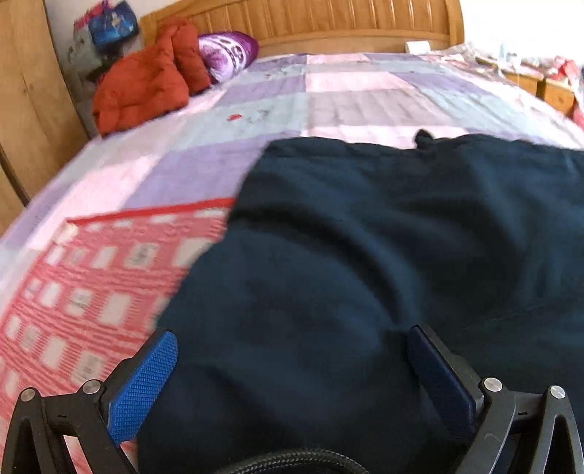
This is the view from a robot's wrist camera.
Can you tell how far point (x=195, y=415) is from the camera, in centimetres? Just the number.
10.3
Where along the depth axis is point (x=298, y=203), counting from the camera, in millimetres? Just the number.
183
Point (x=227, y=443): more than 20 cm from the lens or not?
No.
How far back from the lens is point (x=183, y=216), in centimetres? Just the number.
27.2
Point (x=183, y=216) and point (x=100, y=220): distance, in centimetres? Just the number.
17.8
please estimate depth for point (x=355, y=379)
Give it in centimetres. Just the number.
11.0
